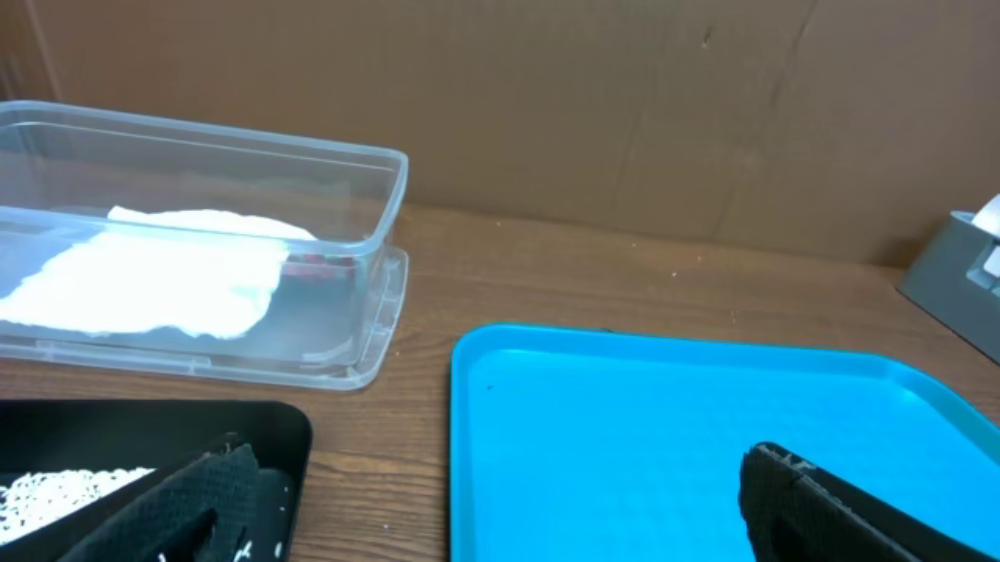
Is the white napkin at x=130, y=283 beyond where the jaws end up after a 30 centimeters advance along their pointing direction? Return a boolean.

False

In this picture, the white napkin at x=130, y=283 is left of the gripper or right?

left

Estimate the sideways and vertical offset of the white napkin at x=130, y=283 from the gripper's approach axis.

Left by 22.2 centimeters, down by 6.0 centimeters

